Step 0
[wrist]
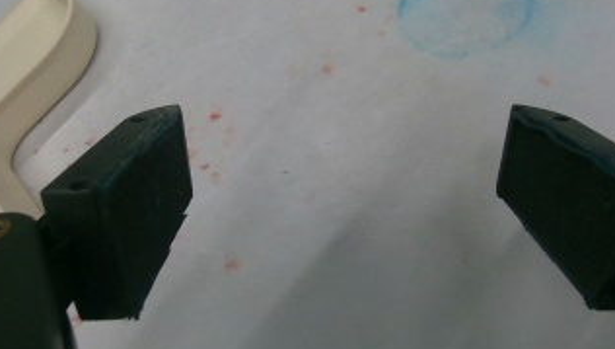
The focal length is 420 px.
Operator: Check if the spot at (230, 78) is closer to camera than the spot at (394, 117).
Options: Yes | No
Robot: No
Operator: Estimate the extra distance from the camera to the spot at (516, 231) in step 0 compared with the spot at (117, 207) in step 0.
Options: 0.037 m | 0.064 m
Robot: 0.037 m
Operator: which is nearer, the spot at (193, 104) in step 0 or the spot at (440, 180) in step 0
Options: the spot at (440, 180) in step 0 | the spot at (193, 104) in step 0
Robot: the spot at (440, 180) in step 0
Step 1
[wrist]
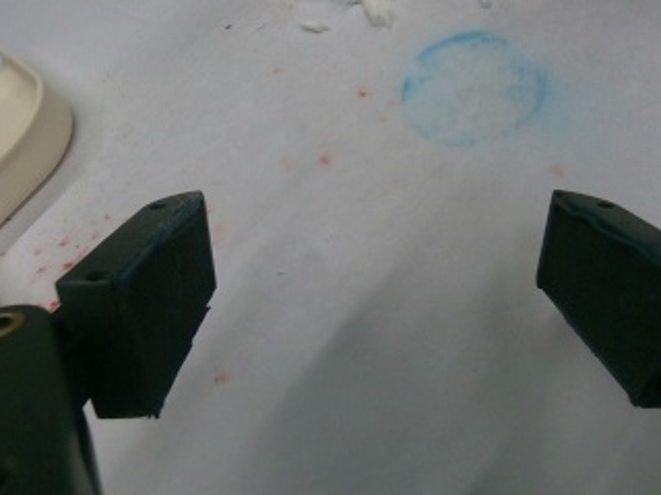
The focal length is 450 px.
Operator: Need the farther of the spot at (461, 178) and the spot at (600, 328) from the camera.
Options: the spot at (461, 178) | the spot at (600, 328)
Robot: the spot at (461, 178)
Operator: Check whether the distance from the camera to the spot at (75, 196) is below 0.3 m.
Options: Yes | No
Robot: Yes
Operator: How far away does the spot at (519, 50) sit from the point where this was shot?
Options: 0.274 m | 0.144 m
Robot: 0.144 m
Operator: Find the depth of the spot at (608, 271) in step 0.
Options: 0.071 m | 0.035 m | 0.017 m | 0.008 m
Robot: 0.071 m
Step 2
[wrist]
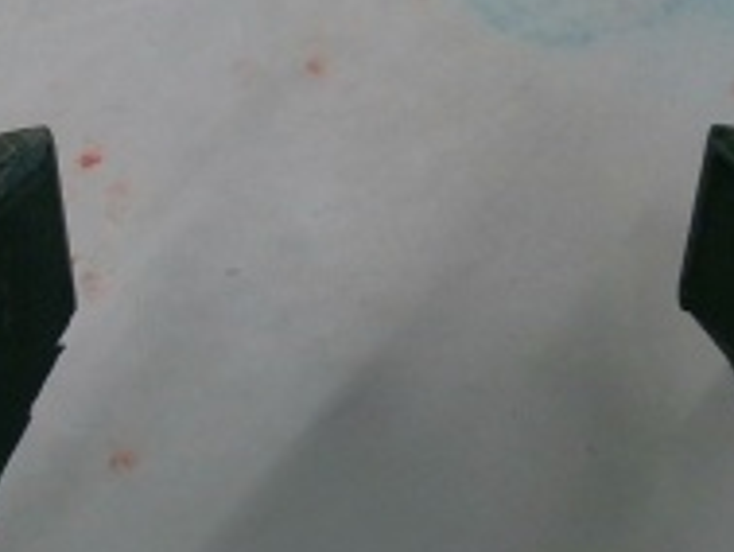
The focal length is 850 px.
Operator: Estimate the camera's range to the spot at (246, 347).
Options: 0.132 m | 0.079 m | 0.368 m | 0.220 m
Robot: 0.132 m
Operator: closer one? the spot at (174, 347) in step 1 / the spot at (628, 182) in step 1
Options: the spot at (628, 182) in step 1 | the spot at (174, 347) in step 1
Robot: the spot at (174, 347) in step 1
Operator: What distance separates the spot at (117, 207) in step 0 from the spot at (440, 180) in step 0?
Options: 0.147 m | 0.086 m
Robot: 0.086 m
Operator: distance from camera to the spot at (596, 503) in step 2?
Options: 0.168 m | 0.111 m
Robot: 0.111 m
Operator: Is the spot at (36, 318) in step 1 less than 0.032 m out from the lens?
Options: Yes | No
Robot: No
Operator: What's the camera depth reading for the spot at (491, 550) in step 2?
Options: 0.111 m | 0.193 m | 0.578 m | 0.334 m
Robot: 0.111 m
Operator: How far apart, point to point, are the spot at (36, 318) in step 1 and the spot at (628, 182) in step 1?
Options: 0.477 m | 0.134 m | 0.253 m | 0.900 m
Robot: 0.134 m
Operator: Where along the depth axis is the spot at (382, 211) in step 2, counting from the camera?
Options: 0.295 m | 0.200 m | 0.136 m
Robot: 0.136 m
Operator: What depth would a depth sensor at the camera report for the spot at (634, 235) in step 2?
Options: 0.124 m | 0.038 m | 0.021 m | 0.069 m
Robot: 0.124 m
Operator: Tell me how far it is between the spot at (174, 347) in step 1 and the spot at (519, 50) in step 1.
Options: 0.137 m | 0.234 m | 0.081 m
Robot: 0.137 m
